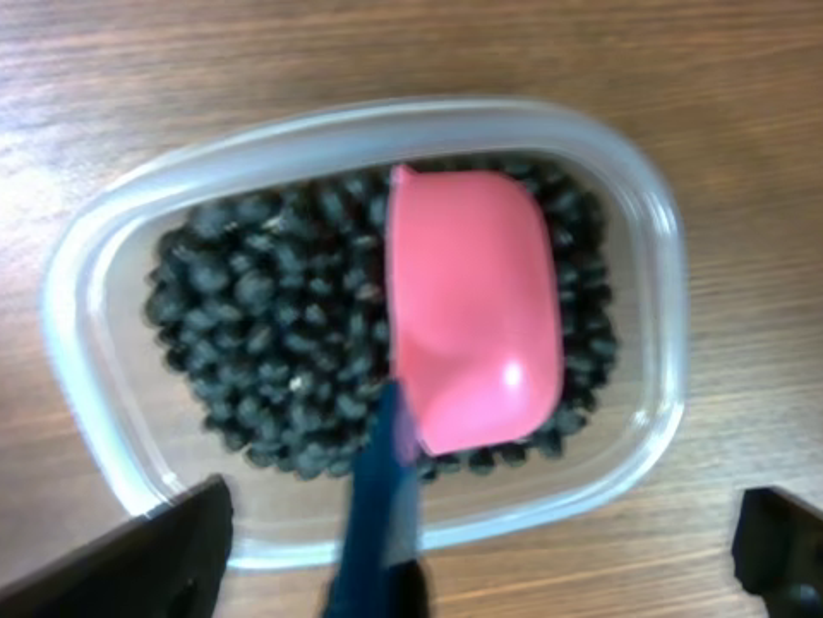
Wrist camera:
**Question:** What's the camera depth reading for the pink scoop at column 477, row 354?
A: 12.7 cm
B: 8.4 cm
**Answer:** A

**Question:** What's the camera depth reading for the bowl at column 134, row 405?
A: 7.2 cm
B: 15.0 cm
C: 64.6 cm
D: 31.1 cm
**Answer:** B

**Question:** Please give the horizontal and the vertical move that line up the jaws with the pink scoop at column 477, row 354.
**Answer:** left by 0.4 cm and up by 0.9 cm

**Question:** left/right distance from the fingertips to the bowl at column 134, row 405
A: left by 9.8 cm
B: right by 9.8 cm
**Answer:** A

